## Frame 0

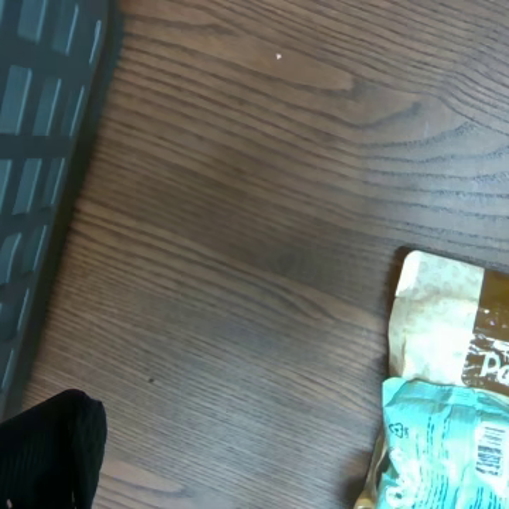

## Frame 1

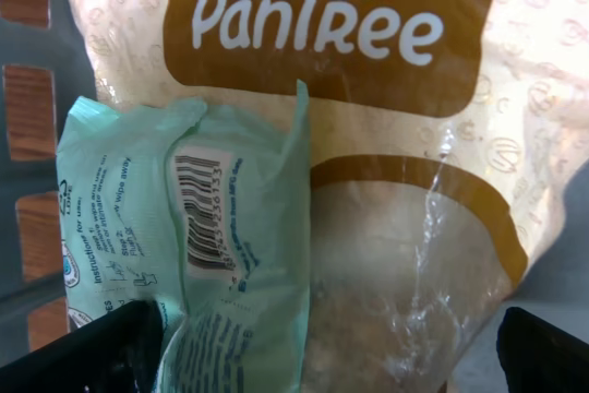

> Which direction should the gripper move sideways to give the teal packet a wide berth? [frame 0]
Left
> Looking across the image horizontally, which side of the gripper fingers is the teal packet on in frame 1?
Left
